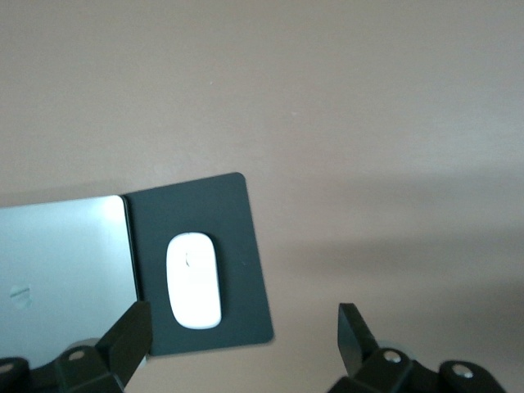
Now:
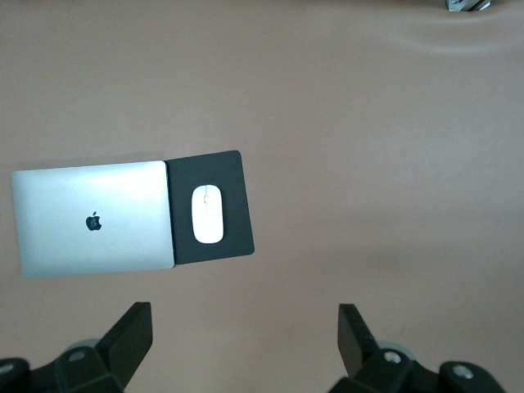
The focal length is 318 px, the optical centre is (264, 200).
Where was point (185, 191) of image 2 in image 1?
[158, 243]
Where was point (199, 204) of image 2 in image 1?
[178, 266]
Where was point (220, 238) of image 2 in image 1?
[218, 320]
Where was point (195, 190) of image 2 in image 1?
[171, 242]
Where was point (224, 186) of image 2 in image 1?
[220, 232]
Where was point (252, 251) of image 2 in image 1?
[271, 337]
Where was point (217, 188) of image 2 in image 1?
[207, 238]
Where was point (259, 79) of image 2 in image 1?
[272, 48]
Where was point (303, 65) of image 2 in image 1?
[347, 17]
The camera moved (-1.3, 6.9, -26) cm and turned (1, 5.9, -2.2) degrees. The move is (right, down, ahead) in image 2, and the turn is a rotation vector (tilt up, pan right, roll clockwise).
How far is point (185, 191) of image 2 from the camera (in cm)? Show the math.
Same point in image 1: (158, 243)
Lens distortion: small
Without the rotation = (158, 243) rotated by (-1, -5.9, 2.2) degrees = (118, 246)
Shift in x = 118 − 185 = -67 px
Pixels from centre = 118 − 264 = -146 px
Depth = (focal length × move right − pixels from centre × move ahead) / shift = (318 × (-1.3) − (-146) × (-26)) / (-67) = (-413.4 − 3796) / (-67) = -4209.4 / (-67) = 62.8 cm
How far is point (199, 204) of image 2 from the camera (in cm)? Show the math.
Same point in image 1: (178, 266)
Lens distortion: small
Without the rotation = (178, 266) rotated by (-1, -5.9, 2.2) degrees = (139, 270)
Shift in y = 270 − 204 = 66 px
Pixels from centre = 270 − 200 = 70 px
Depth = (focal length × move down − pixels from centre × move ahead) / shift = (318 × 6.9 − 70 × (-26)) / 66 = (2194.2 − (-1820)) / 66 = 4014.2 / 66 = 60.8 cm
